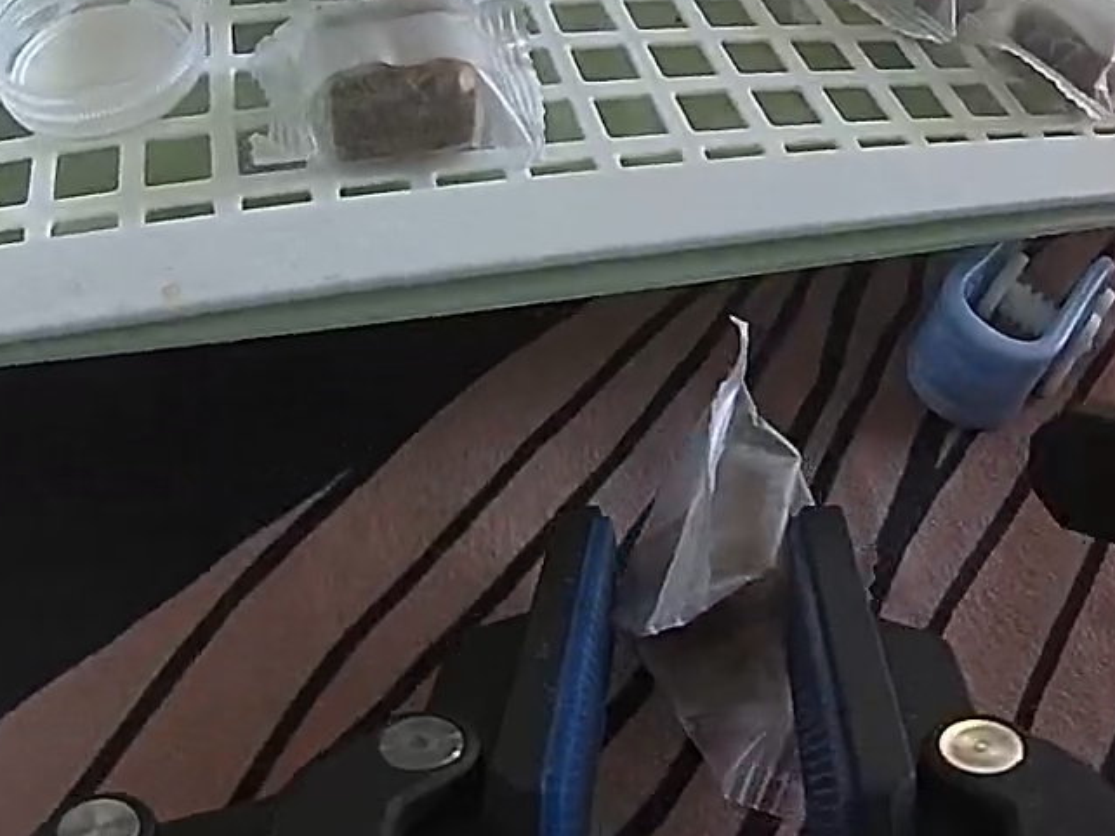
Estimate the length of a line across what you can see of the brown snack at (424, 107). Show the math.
Physical span ≈ 2.5 cm
Edges: (321, 119), (483, 101)
Span in pixels = sqrt((483 - 321)^2 + (119 - 101)^2) = 163 px
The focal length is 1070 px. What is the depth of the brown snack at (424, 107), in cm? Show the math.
Distance from the camera = focal length * physical span / span in pixels = 1070 * 2.5 / 163 = 16.4 cm
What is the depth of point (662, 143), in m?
0.186
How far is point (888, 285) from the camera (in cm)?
19.3
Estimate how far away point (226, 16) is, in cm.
18.4
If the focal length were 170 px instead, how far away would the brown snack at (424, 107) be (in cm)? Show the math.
Distance from the camera = focal length * physical span / span in pixels = 170 * 2.5 / 163 = 2.6 cm
